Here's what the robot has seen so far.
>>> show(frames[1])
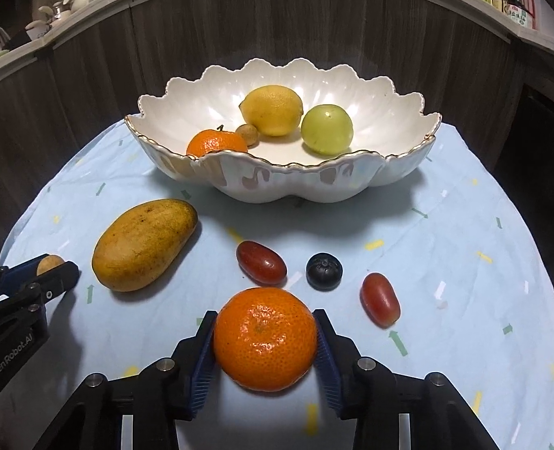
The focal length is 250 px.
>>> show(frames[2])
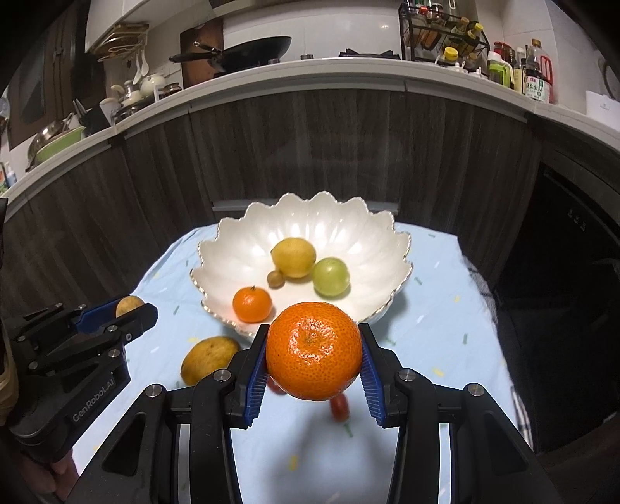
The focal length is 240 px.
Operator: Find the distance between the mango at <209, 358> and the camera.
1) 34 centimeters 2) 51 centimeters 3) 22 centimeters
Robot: 3
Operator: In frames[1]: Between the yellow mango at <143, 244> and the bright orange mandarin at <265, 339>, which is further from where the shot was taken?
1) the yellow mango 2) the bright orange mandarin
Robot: 1
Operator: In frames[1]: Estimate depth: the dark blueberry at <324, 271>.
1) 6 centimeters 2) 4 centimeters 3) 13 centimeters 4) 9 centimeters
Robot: 3
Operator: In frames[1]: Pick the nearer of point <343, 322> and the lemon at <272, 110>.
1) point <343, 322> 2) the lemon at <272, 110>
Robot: 1
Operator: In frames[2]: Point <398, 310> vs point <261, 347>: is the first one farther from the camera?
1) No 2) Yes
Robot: 2
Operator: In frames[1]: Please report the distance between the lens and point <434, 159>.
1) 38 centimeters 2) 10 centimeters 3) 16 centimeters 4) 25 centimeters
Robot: 4
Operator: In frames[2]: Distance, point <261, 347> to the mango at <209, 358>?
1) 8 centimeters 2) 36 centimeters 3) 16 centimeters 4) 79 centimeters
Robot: 3
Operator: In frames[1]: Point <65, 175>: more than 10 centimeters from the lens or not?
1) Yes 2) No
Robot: 1
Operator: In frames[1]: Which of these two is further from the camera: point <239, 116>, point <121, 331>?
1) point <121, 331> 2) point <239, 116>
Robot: 2
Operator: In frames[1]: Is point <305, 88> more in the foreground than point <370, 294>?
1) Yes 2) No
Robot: 2
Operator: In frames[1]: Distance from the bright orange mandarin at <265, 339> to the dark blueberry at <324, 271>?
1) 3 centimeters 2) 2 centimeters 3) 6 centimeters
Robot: 3
